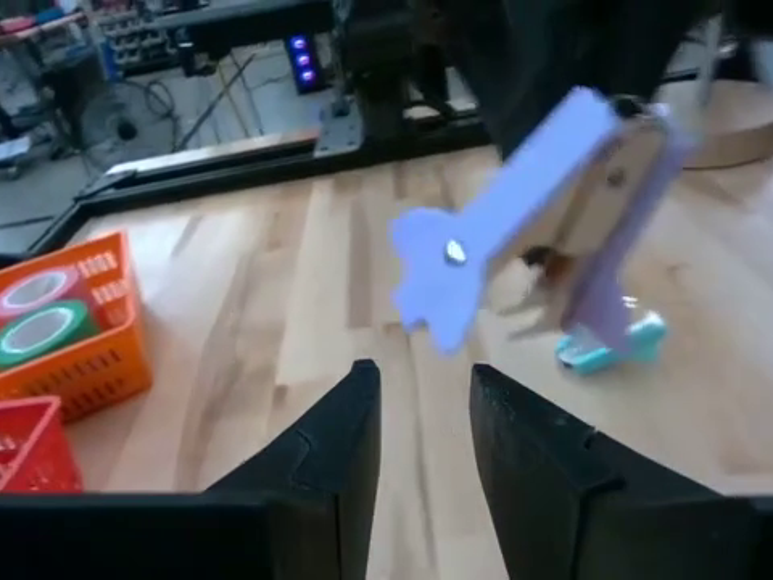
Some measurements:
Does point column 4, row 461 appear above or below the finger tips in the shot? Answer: Below.
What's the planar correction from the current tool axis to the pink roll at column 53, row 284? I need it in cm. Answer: Left 26.2 cm, down 7.3 cm.
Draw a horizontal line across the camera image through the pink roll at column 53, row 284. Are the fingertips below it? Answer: Yes.
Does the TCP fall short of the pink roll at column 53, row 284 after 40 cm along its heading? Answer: No.
